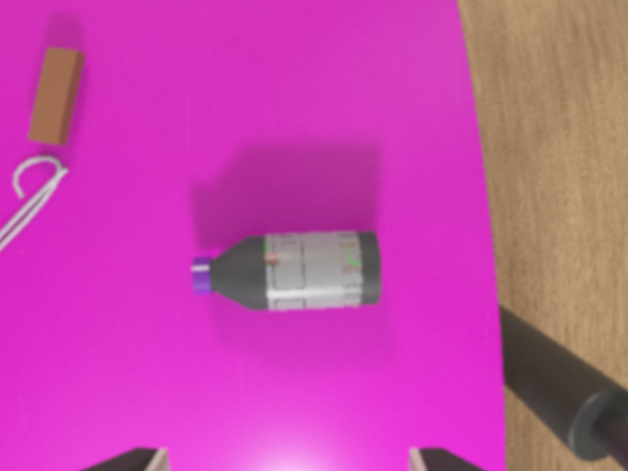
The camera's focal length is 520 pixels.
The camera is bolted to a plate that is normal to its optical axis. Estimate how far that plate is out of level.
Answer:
9°
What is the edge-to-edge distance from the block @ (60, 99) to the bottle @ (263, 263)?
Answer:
0.147 m
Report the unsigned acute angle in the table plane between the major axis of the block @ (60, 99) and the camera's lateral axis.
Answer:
77°
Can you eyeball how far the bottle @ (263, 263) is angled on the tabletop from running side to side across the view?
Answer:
2°
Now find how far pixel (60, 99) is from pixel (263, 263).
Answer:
0.213 m
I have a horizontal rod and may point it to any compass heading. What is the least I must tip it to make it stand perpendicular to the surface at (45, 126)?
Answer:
90°
